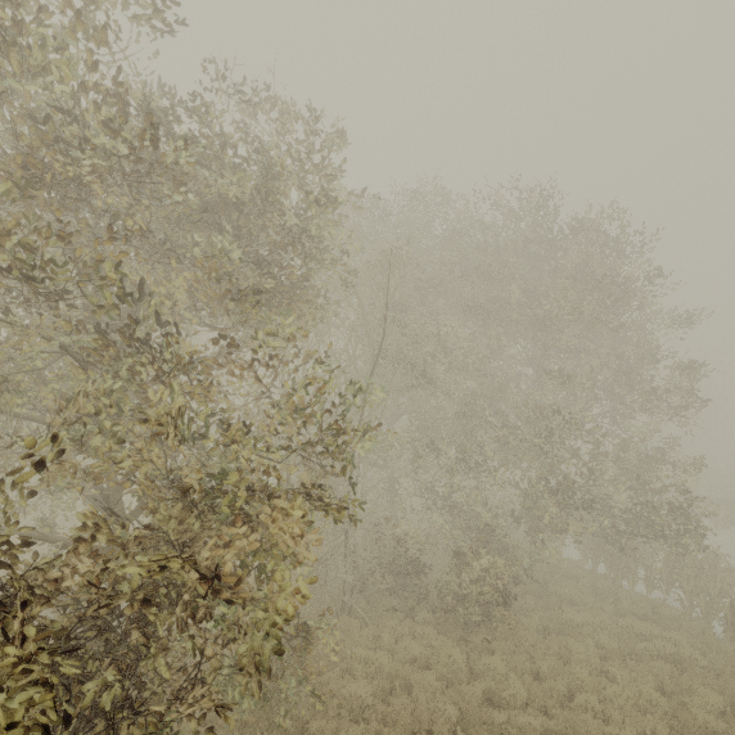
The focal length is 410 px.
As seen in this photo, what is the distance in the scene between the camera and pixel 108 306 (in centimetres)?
413

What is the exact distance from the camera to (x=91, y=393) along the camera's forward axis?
3.89 meters

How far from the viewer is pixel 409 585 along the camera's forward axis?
13.9 m

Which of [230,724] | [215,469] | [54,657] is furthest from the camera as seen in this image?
[215,469]

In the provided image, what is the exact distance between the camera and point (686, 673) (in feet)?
34.2

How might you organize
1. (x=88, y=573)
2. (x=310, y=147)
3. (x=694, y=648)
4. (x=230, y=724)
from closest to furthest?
(x=230, y=724) < (x=88, y=573) < (x=310, y=147) < (x=694, y=648)

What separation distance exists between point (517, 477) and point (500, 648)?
23079mm

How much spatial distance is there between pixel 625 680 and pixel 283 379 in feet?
37.5

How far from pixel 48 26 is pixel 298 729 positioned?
452 inches

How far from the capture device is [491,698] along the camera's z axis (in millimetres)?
9679

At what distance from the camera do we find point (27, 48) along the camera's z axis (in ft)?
12.8

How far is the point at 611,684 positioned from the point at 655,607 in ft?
19.5

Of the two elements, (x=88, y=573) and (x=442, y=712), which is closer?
(x=88, y=573)

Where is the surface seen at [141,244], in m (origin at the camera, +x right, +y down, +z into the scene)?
(-3.27, -1.78, 6.00)

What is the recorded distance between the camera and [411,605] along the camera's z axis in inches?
525

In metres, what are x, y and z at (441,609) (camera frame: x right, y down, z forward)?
(2.17, 7.10, 11.99)

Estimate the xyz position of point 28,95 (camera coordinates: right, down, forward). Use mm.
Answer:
(-3404, -2733, 4178)

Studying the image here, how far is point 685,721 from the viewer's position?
864cm

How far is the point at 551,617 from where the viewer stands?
12.6m

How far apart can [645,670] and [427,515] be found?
7.47 meters

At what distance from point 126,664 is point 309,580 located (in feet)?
6.10

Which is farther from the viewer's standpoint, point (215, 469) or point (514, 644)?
point (514, 644)

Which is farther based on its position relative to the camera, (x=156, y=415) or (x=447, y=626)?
(x=447, y=626)
